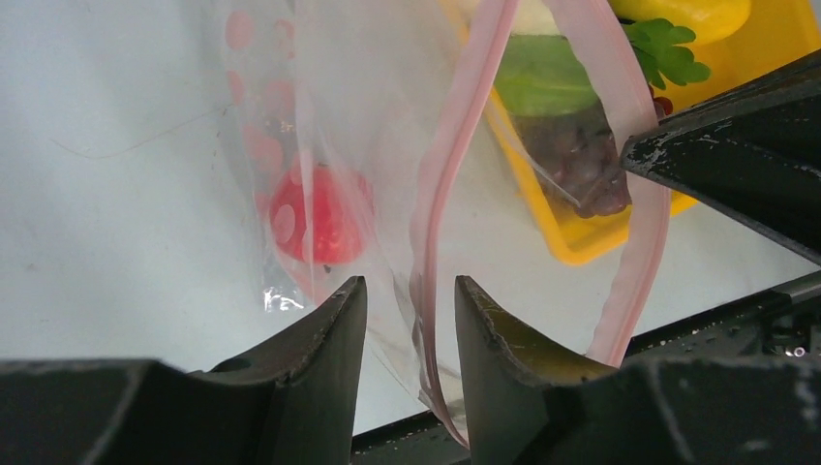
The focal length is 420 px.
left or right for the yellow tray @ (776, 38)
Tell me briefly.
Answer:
My answer: right.
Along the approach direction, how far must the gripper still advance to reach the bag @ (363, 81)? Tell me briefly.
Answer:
Looks like 23.4 cm.
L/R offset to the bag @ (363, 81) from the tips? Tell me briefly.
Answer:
Something like 3.9 cm to the left.
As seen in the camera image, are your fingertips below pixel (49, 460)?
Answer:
No.
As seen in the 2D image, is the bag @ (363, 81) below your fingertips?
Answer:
No.
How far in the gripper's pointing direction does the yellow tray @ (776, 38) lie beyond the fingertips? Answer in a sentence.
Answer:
That'd be 23.9 cm.
